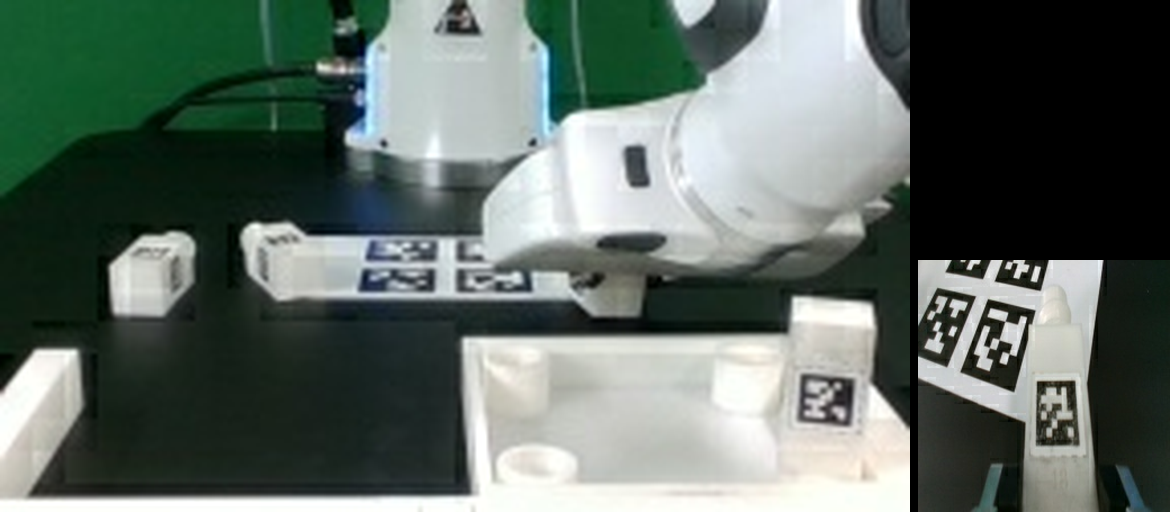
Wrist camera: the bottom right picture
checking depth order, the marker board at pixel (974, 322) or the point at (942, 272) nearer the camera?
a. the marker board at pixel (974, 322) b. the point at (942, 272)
a.
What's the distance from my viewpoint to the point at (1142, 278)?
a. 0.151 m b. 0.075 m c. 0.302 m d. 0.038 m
a.
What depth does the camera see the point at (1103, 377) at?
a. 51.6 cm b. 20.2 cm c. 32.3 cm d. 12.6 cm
d.
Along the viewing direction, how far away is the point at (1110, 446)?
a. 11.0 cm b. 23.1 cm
a.
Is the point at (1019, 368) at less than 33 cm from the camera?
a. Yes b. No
a.
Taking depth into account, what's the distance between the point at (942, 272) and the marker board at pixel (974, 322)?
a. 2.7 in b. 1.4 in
a.
